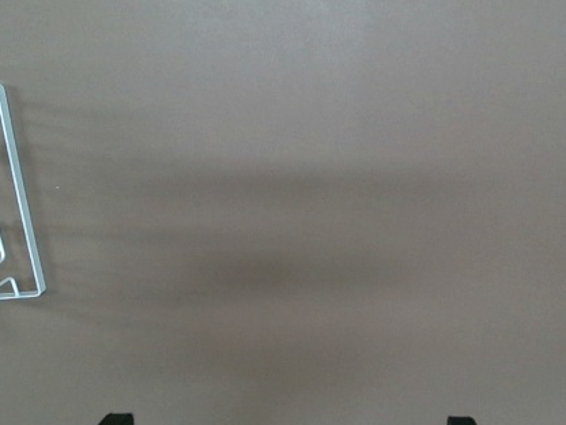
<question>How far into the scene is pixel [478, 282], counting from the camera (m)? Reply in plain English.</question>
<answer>About 0.594 metres.</answer>
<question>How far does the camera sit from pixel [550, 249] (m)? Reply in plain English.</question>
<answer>I'd estimate 0.581 metres.</answer>
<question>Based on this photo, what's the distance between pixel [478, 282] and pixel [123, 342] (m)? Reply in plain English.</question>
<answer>0.419 metres</answer>
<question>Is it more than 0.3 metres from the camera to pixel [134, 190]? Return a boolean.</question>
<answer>true</answer>
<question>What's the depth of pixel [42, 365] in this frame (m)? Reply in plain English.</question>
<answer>That's 0.638 metres.</answer>
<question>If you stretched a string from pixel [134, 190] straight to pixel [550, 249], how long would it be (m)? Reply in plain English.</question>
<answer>About 0.471 metres apart.</answer>
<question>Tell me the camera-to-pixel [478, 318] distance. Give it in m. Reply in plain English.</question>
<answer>Around 0.606 metres.</answer>
